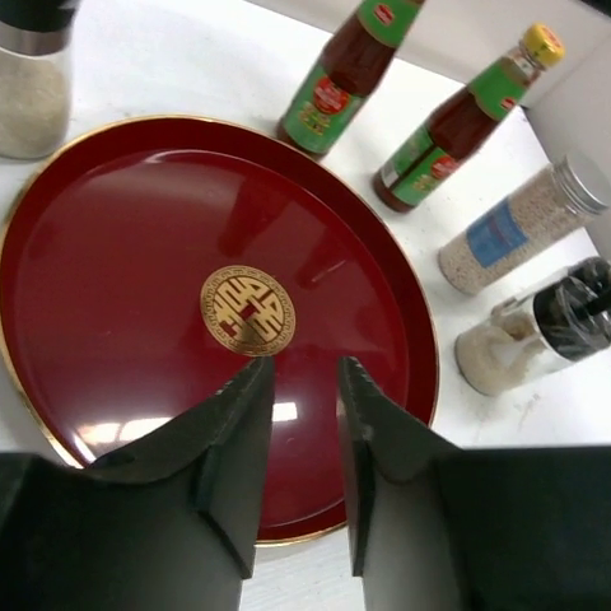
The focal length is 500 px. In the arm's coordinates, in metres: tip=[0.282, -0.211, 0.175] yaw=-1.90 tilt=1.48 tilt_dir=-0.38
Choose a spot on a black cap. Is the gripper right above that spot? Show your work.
Black cap: at (41, 22)
Where the gripper would land: (155, 484)
Offset right in the picture ≈ -0.118 m
Offset up in the picture ≈ 0.182 m
Picture right, in the arm's axes = (cos(yaw), sin(yaw)) = (cos(-1.90), sin(-1.90)) = (-0.323, -0.946)
Picture up, in the arm's axes = (-sin(yaw), cos(yaw)) = (0.946, -0.323)
Move = offset right × picture right + offset up × picture up = -0.118 × (-0.323, -0.946) + 0.182 × (0.946, -0.323) = (0.210, 0.053) m
New position = tip + move = (0.282, -0.211) + (0.210, 0.053) = (0.492, -0.158) m
Distance to move = √(0.210² + 0.053²) = 0.217 m
Lined up (within 0.02 m)? 0.217 ≥ 0.02, so no
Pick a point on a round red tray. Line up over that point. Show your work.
Round red tray: at (173, 248)
Where the gripper would land: (155, 484)
Offset right in the picture ≈ -0.017 m (measured parallel to the ground, though from here the point appears right of the landing spot)
Offset up in the picture ≈ 0.152 m
Picture right, in the arm's axes = (cos(yaw), sin(yaw)) = (cos(-1.90), sin(-1.90)) = (-0.323, -0.946)
Picture up, in the arm's axes = (-sin(yaw), cos(yaw)) = (0.946, -0.323)
Move = offset right × picture right + offset up × picture up = -0.017 × (-0.323, -0.946) + 0.152 × (0.946, -0.323) = (0.149, -0.033) m
New position = tip + move = (0.282, -0.211) + (0.149, -0.033) = (0.431, -0.244) m
Distance to move = √(0.149² + (-0.033)²) = 0.153 m
Lined up to begin with (within 0.02 m)? 0.153 ≥ 0.02, so no
